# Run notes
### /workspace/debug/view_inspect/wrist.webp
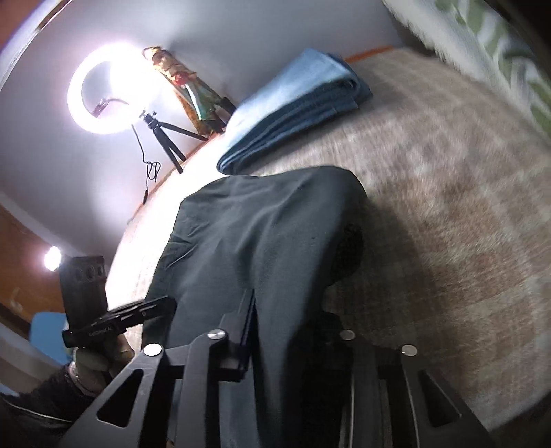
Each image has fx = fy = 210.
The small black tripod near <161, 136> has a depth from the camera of 49.8 centimetres.
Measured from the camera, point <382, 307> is 11.7 centimetres away.
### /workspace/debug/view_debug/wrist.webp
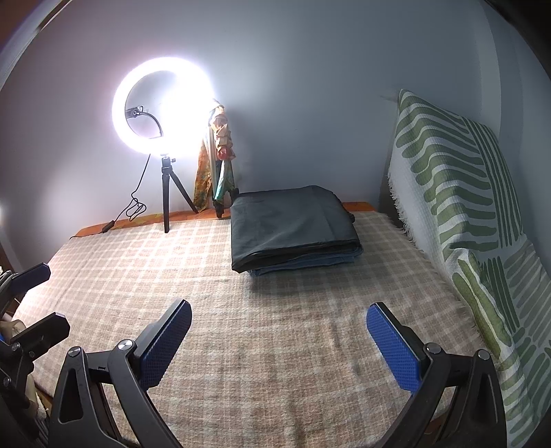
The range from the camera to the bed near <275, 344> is 27.8 centimetres.
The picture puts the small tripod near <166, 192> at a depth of 53.5 centimetres.
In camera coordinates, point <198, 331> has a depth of 29.5 centimetres.
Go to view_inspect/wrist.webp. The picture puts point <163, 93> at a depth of 43.9 centimetres.
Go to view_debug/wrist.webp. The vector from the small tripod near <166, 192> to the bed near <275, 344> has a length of 49.5 centimetres.
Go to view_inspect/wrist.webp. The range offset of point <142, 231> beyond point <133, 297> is 16.4 centimetres.
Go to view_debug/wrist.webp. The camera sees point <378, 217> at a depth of 60.5 centimetres.
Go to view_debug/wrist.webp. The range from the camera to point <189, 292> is 36.7 centimetres.
